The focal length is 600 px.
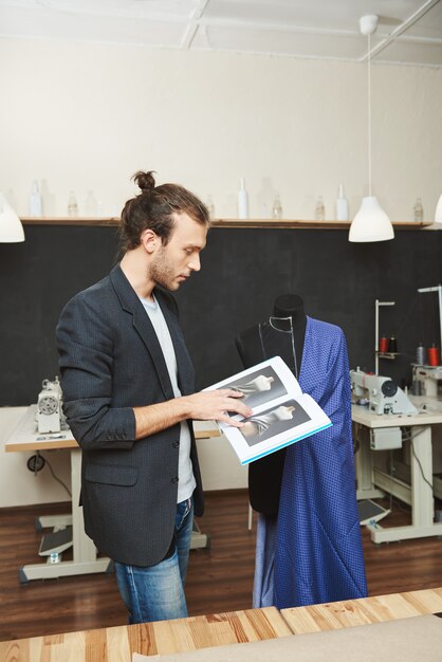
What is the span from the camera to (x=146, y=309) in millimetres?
1643

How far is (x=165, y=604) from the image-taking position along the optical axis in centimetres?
151

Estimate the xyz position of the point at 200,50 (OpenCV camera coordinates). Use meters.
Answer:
(-0.15, -2.10, 4.48)

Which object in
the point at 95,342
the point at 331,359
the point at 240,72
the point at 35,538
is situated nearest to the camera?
the point at 95,342

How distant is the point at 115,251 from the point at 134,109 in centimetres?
105

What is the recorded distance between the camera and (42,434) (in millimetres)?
3305

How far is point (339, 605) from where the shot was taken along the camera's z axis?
4.03 feet

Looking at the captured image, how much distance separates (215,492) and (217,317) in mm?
1342

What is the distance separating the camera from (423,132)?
4.87m

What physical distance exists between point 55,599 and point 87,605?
0.19 m

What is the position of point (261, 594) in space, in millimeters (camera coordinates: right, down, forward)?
(142, 917, 2088)

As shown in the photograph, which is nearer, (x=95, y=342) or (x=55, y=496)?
(x=95, y=342)

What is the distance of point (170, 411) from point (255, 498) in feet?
2.41

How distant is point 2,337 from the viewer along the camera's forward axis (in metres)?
4.30

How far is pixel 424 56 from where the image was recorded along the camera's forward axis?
4.68 metres

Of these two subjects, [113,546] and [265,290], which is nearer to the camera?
[113,546]

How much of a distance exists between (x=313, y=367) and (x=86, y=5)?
9.95ft

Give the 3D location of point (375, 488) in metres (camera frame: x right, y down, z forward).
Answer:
(1.18, 1.19, 4.56)

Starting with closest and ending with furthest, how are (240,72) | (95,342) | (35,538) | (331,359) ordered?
(95,342), (331,359), (35,538), (240,72)

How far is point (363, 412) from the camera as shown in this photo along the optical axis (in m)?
3.74

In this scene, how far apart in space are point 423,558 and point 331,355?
6.60ft

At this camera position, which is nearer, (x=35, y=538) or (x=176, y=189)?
(x=176, y=189)

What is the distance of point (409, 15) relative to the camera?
3.97 meters
